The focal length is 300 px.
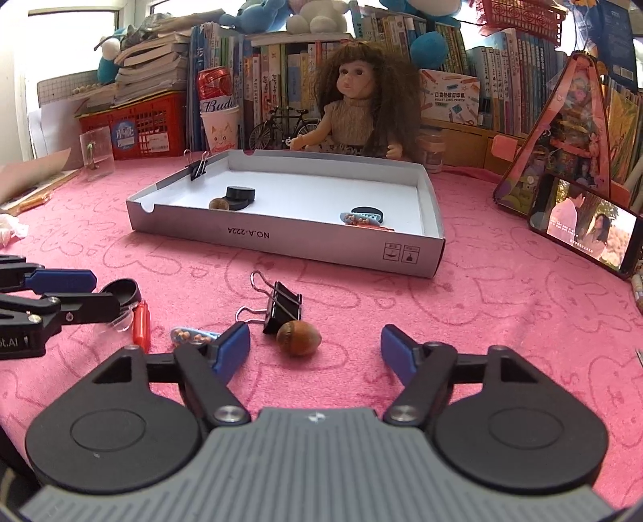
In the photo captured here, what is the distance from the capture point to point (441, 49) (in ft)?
1.397

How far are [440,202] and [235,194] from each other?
0.256 meters

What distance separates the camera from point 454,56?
46.3 cm

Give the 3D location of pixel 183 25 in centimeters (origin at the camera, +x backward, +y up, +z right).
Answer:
(-48.1, 52.9, -31.0)

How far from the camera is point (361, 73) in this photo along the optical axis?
0.408 metres

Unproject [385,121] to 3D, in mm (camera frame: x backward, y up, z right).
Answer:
(-426, 210, 104)

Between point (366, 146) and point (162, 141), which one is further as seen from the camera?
point (162, 141)

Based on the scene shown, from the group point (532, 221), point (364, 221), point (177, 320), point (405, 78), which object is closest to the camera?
point (177, 320)

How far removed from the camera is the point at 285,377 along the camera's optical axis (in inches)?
5.84

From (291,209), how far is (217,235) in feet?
0.326

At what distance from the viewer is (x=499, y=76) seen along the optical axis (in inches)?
16.37

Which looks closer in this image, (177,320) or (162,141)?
(177,320)

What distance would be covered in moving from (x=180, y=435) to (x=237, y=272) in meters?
0.183

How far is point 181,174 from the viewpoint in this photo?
350mm

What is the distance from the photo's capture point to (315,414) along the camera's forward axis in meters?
0.056

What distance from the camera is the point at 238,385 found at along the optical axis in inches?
5.60

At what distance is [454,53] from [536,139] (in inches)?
12.24

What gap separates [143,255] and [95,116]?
67.1 cm

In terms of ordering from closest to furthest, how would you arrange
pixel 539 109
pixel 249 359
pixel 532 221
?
pixel 249 359 → pixel 532 221 → pixel 539 109

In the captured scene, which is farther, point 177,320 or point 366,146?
point 366,146

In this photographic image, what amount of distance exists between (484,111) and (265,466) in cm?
61.1

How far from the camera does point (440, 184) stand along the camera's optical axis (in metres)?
0.434

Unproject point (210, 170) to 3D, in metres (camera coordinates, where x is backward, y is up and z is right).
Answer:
(-0.412, 0.126, -0.159)
